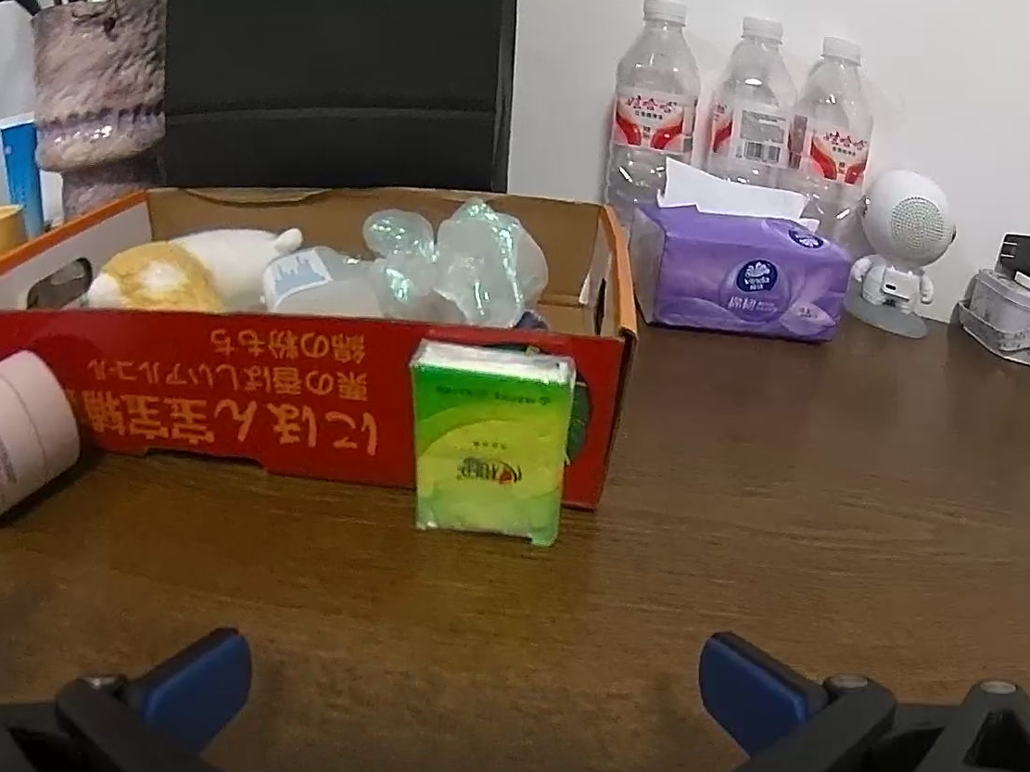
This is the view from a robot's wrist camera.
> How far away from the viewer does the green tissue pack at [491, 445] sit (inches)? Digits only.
8.7
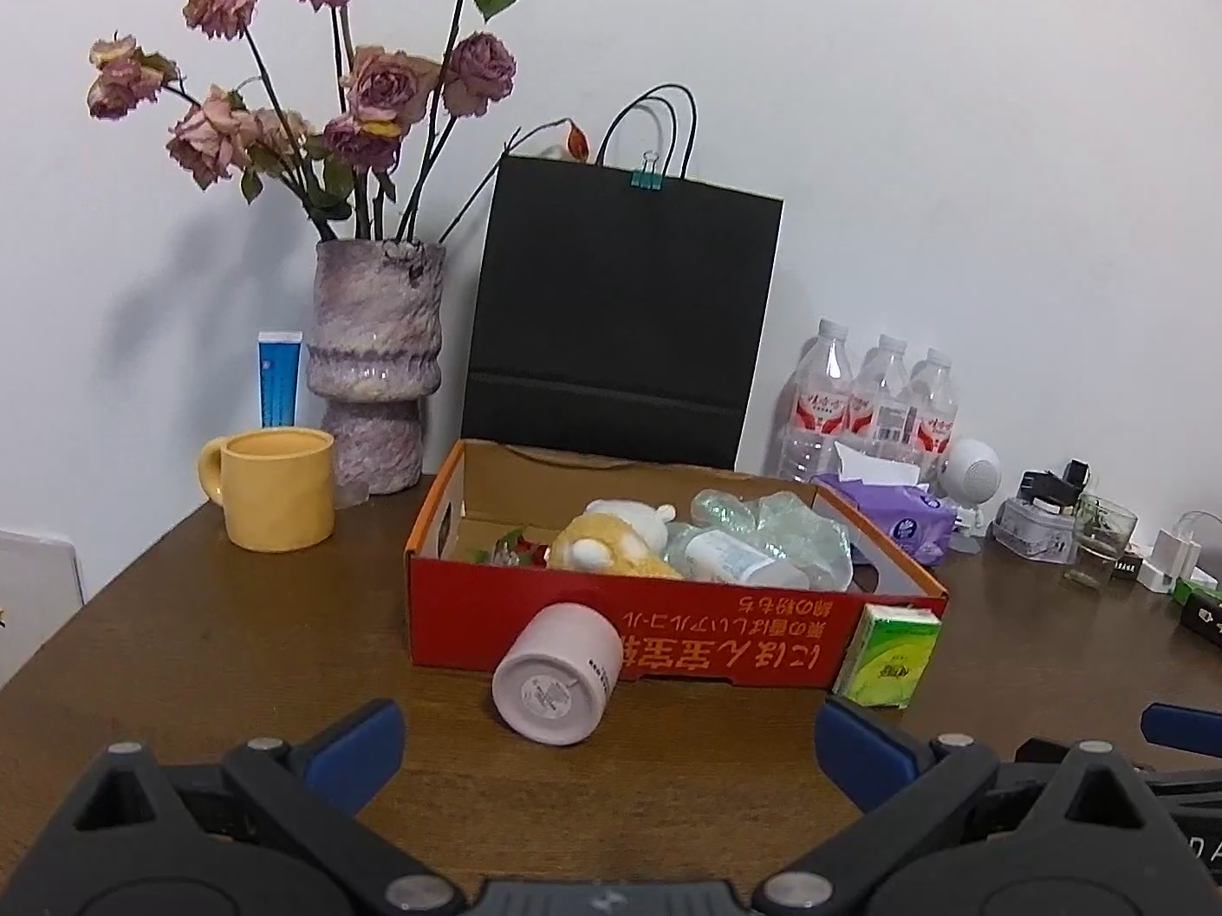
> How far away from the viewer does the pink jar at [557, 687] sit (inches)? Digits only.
11.9
